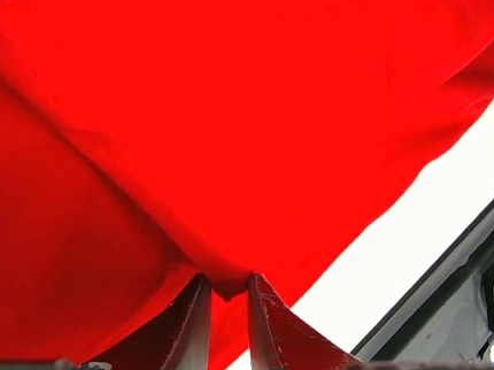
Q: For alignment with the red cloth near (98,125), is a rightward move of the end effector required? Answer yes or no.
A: No
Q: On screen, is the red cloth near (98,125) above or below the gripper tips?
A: Above
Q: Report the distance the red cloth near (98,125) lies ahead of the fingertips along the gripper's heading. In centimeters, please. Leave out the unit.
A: 1.3
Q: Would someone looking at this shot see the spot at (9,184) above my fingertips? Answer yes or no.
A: Yes
